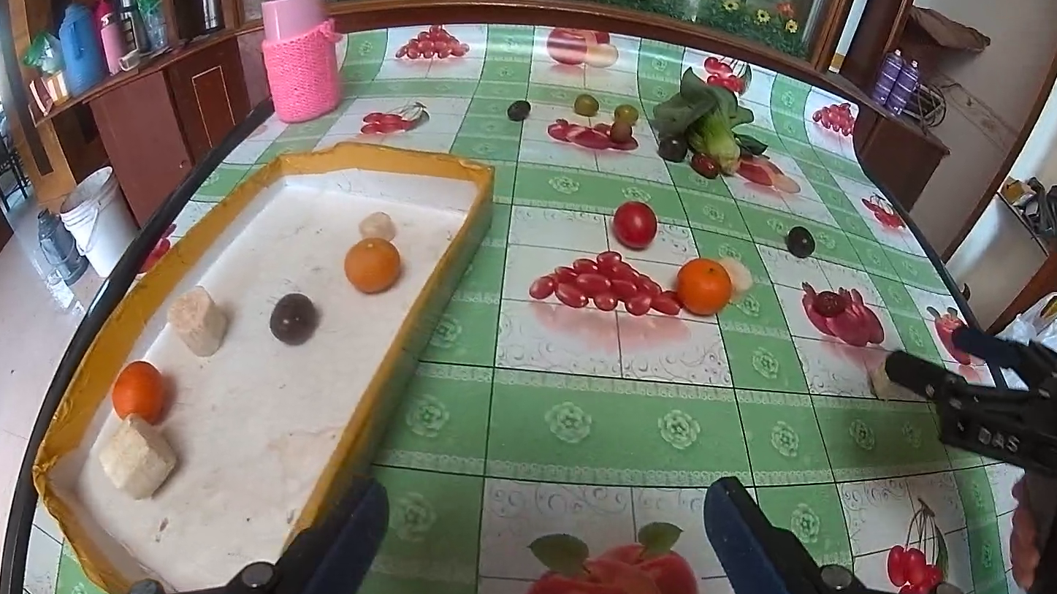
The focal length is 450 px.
For the pink knitted jar versus the tomato, the deeper object is the pink knitted jar.
The actual distance between the pink knitted jar at (300, 68) and the tomato at (634, 223) is close to 35.9 cm.
The tomato measures 3.1 cm across.
The estimated depth of the dark plum from the camera is 31.5 cm.
